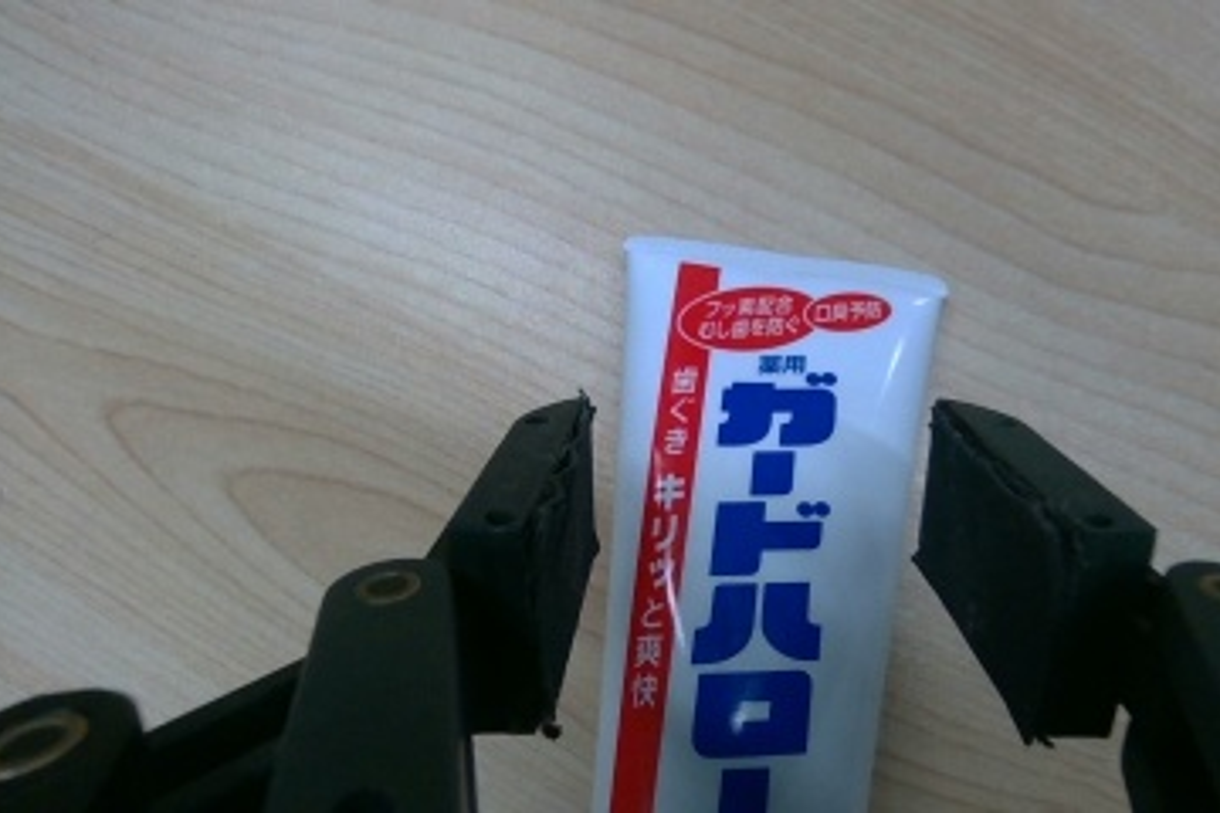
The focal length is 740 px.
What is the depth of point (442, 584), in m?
0.069
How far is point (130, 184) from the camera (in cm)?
15.3
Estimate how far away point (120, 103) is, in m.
0.155
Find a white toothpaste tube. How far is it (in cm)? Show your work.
Pixel: (767, 560)
Edges: (614, 523), (902, 541)
Apparent span = √((902 - 614)² + (541 - 523)²) = 289 px
True span ≈ 4.9 cm
Distance = focal length × true span / apparent span = 740 × 4.9 / 289 = 12.5 cm
